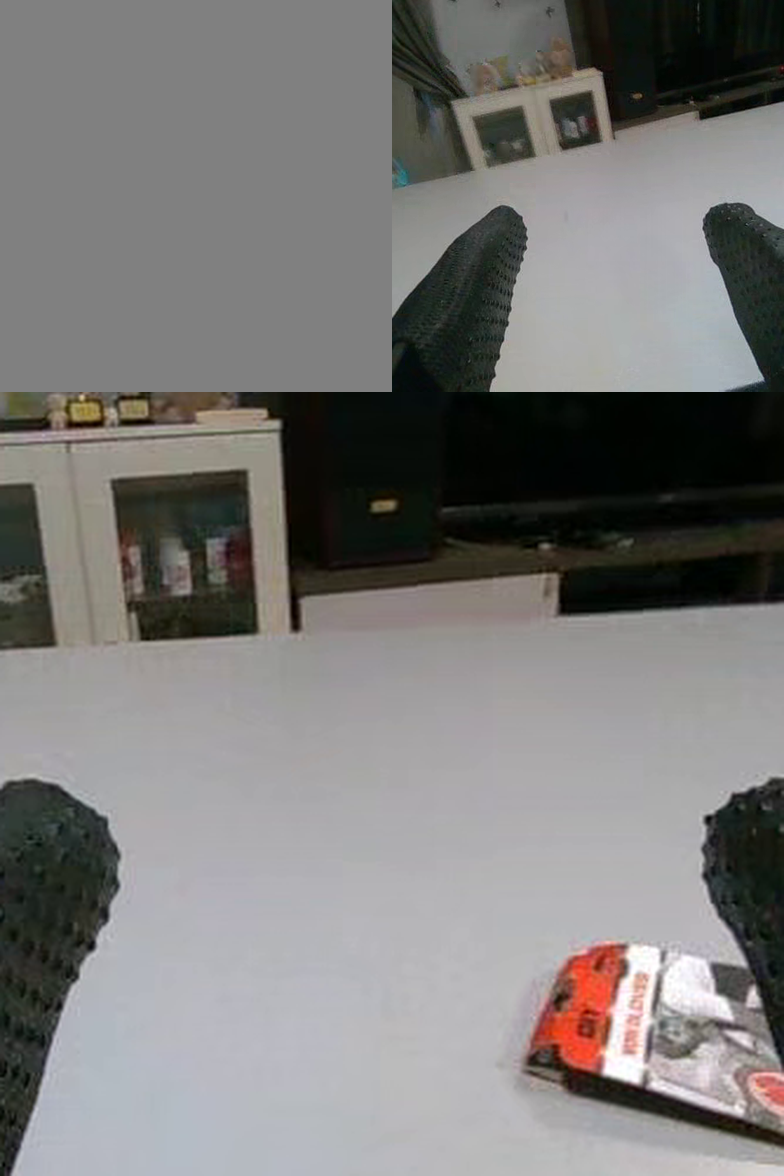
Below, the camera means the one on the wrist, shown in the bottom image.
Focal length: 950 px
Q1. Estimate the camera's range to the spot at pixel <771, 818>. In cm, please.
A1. Approx. 9.8 centimeters

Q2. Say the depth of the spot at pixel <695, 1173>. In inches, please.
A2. Approx. 11.3 inches

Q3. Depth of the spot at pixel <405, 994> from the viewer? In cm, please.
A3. Approx. 36.4 centimeters

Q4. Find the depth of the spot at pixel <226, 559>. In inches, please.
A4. Approx. 60.4 inches

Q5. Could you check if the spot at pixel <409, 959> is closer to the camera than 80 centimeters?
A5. Yes

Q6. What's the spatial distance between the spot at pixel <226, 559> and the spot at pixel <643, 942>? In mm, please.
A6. Approx. 1271 millimeters

